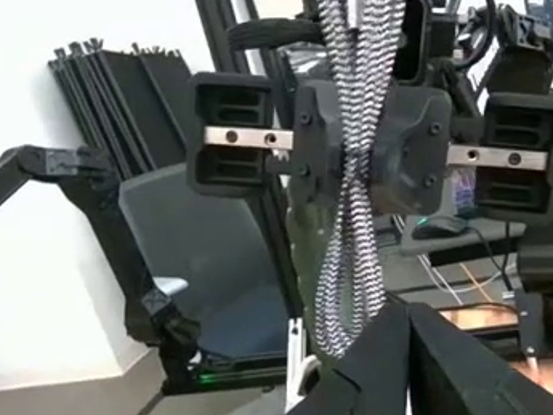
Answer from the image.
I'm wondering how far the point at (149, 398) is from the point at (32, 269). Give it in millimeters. 1013
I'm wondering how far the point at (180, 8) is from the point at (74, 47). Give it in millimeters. 860
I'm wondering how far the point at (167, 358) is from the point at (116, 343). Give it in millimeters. 2570
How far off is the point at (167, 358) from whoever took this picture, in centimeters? 87.9
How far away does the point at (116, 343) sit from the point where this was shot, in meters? 3.263
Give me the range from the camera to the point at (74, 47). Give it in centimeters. 308.1
